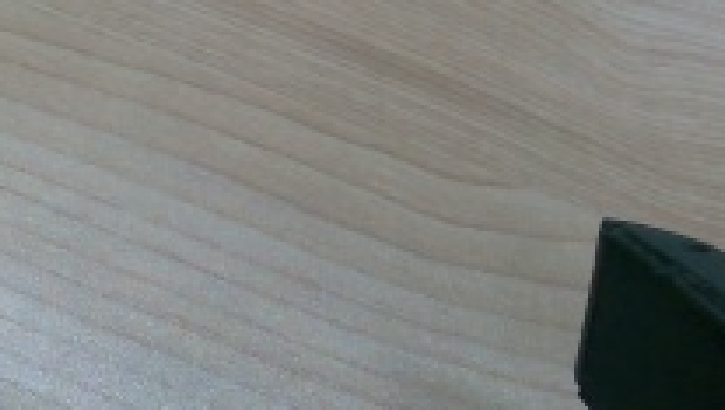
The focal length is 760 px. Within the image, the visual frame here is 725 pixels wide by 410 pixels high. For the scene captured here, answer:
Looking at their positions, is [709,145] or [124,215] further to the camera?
[709,145]

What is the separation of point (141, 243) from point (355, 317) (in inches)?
1.58

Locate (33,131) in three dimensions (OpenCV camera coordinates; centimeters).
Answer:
(-6.4, -1.4, 14.0)

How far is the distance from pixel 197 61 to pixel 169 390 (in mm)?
70

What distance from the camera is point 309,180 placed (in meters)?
0.15

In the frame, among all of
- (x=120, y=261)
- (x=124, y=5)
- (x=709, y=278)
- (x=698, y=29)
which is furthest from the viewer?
(x=698, y=29)

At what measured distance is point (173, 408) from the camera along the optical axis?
0.393 ft

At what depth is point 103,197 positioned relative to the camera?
0.14 metres

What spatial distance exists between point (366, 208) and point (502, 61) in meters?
0.05

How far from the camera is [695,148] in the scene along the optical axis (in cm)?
16.9

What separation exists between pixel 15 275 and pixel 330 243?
5.7 cm

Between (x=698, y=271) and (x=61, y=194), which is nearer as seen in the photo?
(x=698, y=271)

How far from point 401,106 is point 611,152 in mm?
43

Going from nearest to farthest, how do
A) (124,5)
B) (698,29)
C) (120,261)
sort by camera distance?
(120,261) → (124,5) → (698,29)

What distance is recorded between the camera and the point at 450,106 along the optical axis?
163mm

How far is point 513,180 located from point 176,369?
75 mm

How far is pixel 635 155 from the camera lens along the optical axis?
0.17 metres

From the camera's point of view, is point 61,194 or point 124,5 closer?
point 61,194

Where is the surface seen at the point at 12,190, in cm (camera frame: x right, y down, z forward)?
(-6.5, -0.3, 13.3)

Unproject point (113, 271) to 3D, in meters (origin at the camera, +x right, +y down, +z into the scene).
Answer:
(-0.044, 0.012, 0.129)

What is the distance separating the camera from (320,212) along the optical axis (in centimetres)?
14.4

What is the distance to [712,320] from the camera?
0.263 feet

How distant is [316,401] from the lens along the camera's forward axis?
4.95 inches
